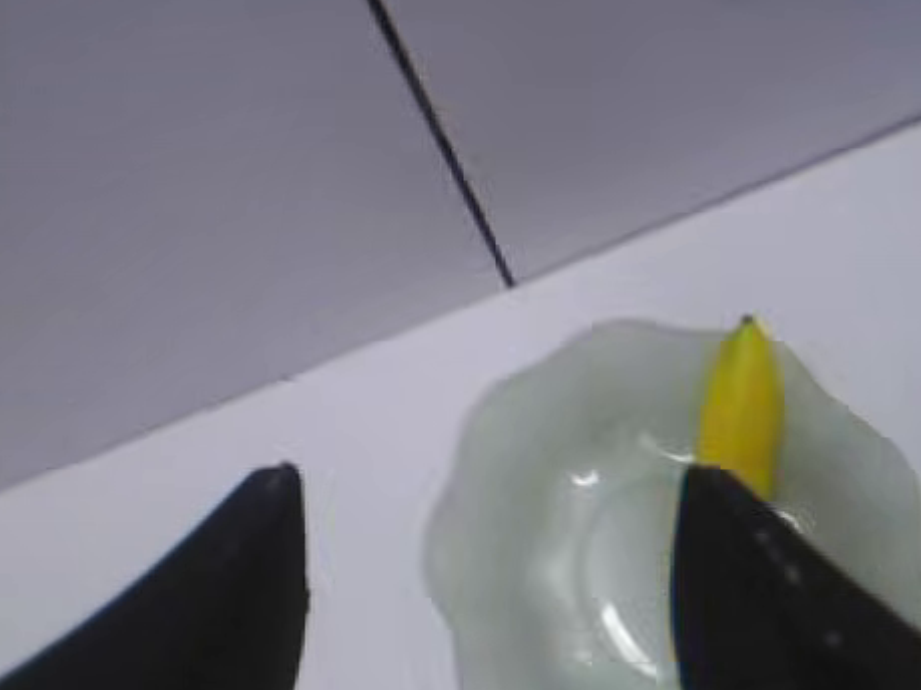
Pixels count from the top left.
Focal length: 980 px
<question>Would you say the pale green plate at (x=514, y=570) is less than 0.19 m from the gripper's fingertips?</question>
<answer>No.</answer>
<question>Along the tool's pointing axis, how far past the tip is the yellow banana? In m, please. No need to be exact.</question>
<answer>0.27</answer>
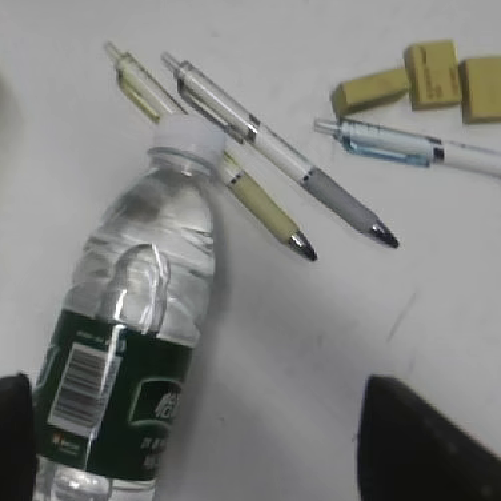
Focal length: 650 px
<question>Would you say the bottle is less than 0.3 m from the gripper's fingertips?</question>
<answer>Yes.</answer>
